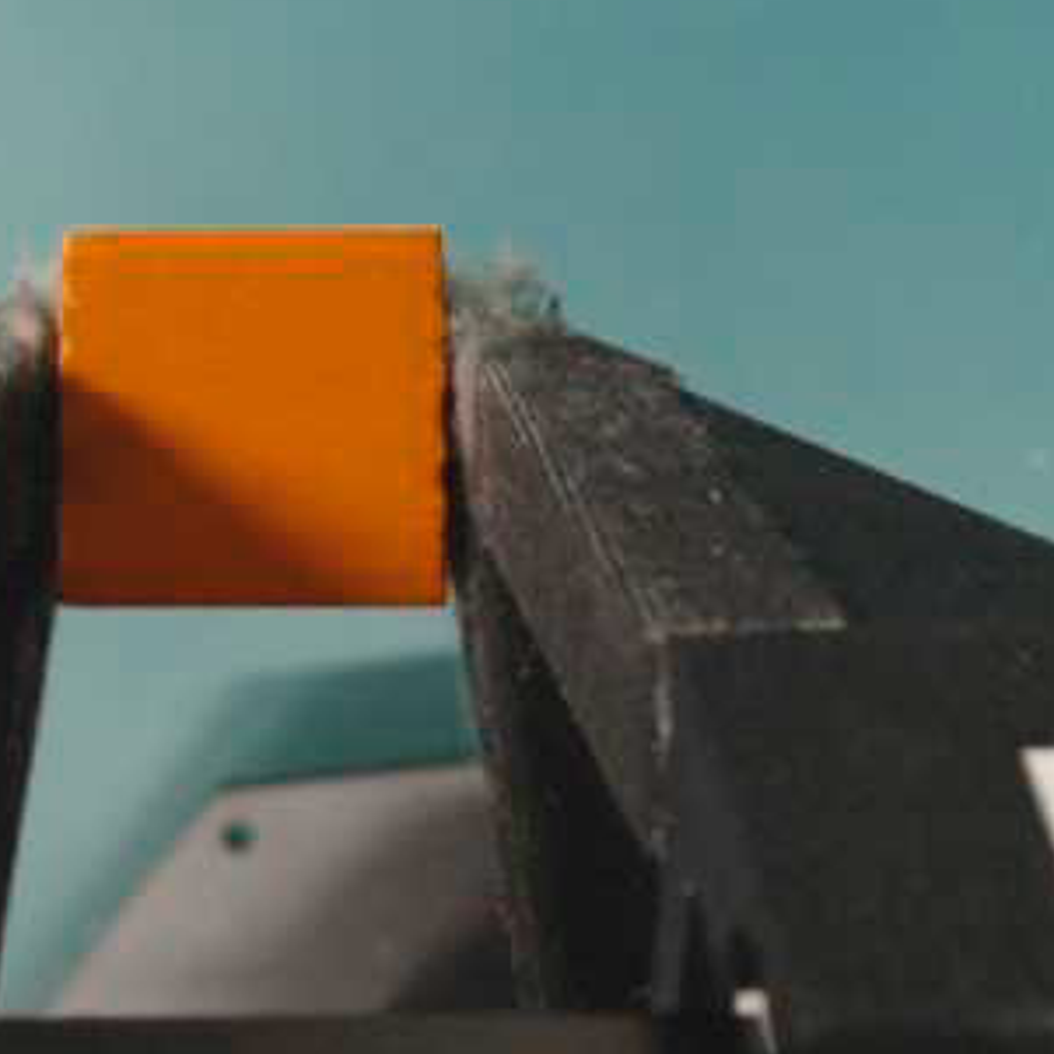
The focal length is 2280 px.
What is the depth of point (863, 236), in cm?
36.5
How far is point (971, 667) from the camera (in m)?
0.085
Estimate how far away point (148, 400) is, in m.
0.139
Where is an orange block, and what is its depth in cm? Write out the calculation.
Position in the image: (253, 372)
Endpoints: (61, 416), (442, 416)
Size in the image = 442 - 61 = 381 px
Physical size ≈ 2.3 cm
Depth = focal length · physical size / size in the image = 2280 · 2.3 / 381 = 13.8 cm
